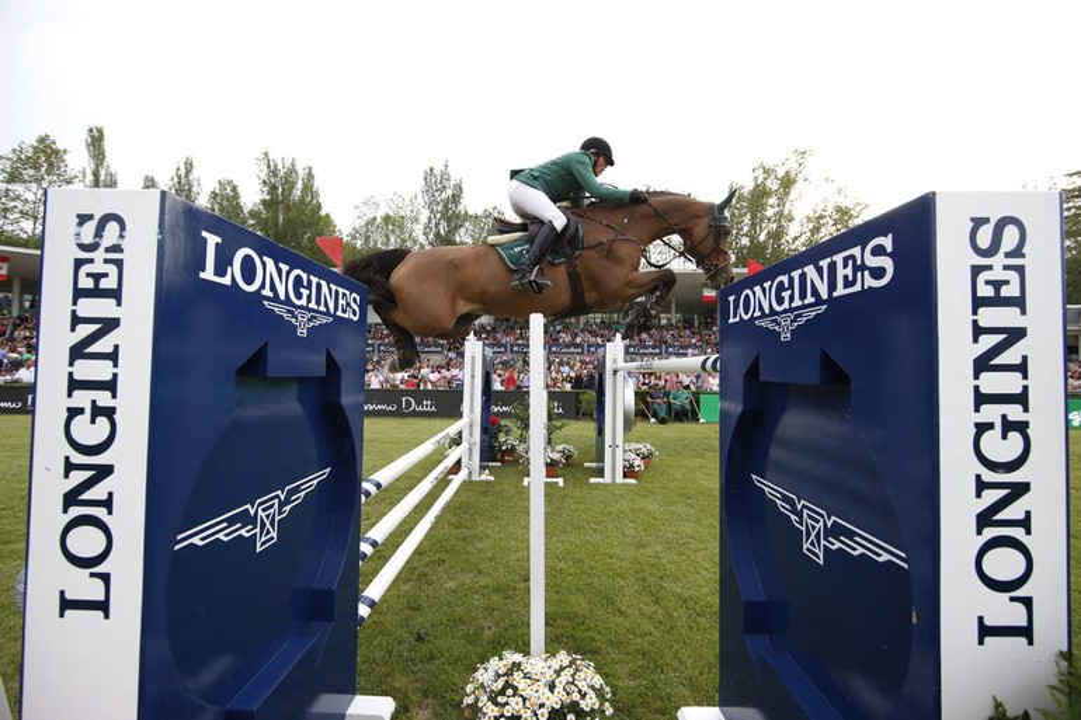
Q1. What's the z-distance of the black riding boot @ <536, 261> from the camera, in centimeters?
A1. 402cm.

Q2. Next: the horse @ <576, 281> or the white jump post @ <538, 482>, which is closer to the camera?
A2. The white jump post.

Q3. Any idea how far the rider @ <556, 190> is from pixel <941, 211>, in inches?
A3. 116in.

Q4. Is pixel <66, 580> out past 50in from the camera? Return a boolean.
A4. True

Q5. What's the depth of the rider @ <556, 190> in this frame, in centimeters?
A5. 436cm.

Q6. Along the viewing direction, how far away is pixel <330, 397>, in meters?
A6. 2.59m.

